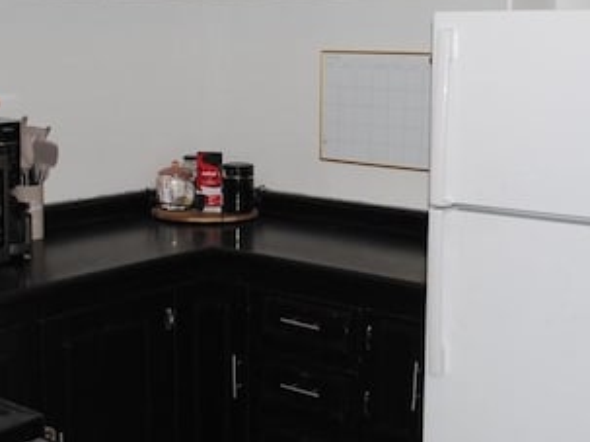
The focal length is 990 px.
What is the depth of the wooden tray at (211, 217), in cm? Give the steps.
Edges: (152, 214), (257, 217)
Actual span ≈ 37.8 cm
Span in pixels = √((257 - 152)² + (217 - 214)²) = 105 px
Distance from the camera = focal length × actual span / span in pixels = 990 × 37.8 / 105 = 356.4 cm
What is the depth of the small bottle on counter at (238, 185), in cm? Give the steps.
Edges: (239, 161), (239, 214)
Actual span ≈ 19.1 cm
Span in pixels = 214 - 161 = 53 px
Distance from the camera = focal length × actual span / span in pixels = 990 × 19.1 / 53 = 356.8 cm
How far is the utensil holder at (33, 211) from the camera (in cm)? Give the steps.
Edges: (30, 184), (31, 241)
Actual span ≈ 18.0 cm
Span in pixels = √((31 - 30)² + (241 - 184)²) = 57 px
Distance from the camera = focal length × actual span / span in pixels = 990 × 18.0 / 57 = 312.6 cm
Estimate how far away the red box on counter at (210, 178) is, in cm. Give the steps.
Edges: (209, 151), (208, 212)
Actual span ≈ 22.2 cm
Span in pixels = √((209 - 208)² + (212 - 151)²) = 61 px
Distance from the camera = focal length × actual span / span in pixels = 990 × 22.2 / 61 = 360.3 cm
